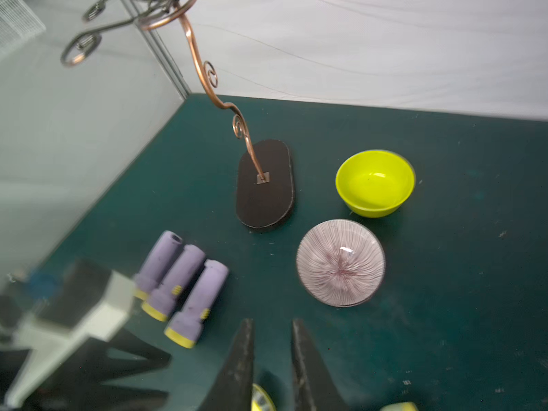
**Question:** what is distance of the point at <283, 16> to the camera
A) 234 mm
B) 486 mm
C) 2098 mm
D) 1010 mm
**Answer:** B

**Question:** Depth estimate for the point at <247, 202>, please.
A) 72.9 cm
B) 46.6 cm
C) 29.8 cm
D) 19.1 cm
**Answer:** B

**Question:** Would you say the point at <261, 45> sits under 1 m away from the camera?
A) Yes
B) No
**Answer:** A

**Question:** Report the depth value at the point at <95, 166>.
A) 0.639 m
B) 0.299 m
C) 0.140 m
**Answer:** A

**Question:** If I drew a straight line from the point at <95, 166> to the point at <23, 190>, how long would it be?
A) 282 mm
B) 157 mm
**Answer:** B

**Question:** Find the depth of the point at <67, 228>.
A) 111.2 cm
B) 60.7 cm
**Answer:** B

